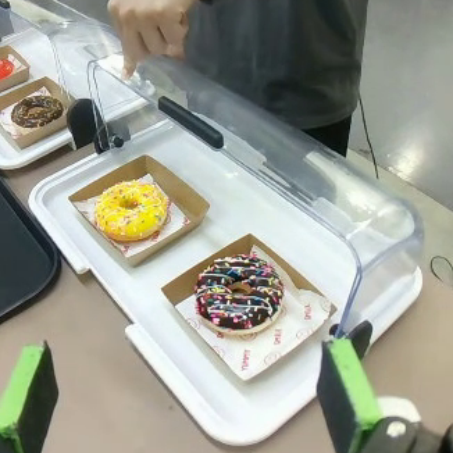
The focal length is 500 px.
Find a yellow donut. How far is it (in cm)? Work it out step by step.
Location: (131, 209)
Opposite edges: (95, 211), (167, 211)
Apparent span = 167 - 95 = 72 px
True span ~ 9.0 cm
Distance from the camera = focal length * true span / apparent span = 500 * 9.0 / 72 = 62.5 cm
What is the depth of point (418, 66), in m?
2.431
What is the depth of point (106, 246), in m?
0.613
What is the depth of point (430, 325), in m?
0.489
